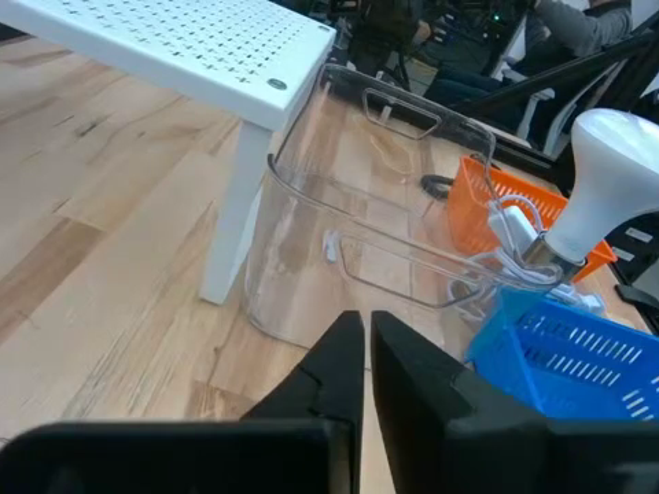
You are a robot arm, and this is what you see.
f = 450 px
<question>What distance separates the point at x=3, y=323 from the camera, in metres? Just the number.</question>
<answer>0.223</answer>
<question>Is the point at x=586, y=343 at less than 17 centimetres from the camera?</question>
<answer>No.</answer>
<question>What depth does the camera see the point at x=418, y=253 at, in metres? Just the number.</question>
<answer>0.217</answer>
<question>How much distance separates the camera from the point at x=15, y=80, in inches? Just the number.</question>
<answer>15.8</answer>
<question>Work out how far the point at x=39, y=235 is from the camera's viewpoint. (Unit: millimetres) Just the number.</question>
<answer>275</answer>
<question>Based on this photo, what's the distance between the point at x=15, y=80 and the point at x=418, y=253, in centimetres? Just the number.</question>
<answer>40.6</answer>
